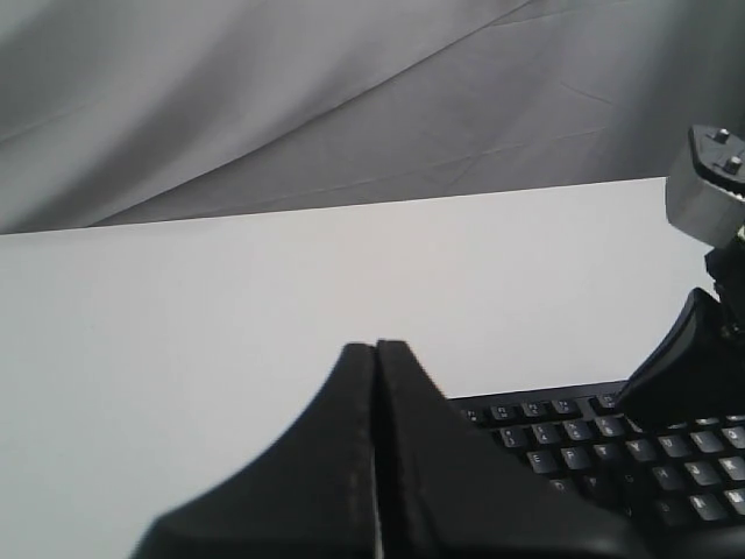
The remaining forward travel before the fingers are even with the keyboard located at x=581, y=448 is 6.5 inches.
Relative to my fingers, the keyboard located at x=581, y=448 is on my right.
